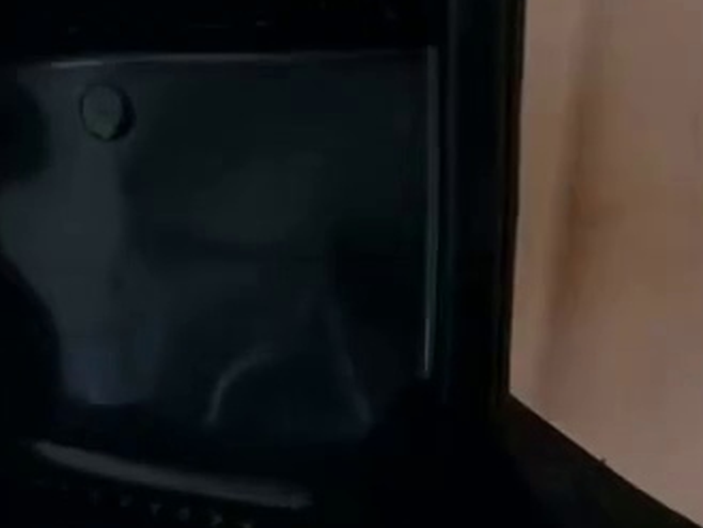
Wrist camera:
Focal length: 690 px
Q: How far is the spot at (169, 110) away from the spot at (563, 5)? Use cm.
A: Approximately 11.2cm.
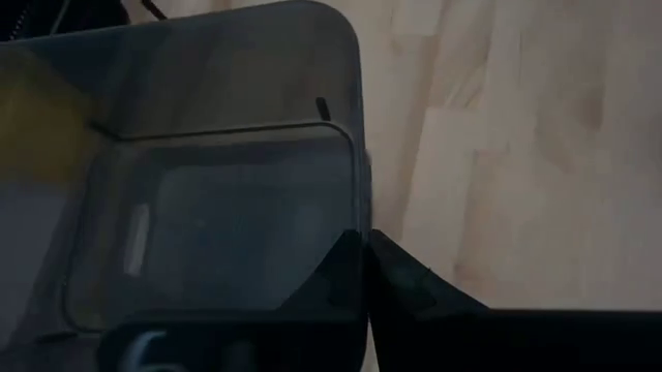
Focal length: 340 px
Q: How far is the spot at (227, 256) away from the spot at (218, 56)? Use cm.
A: Approximately 11.5cm.
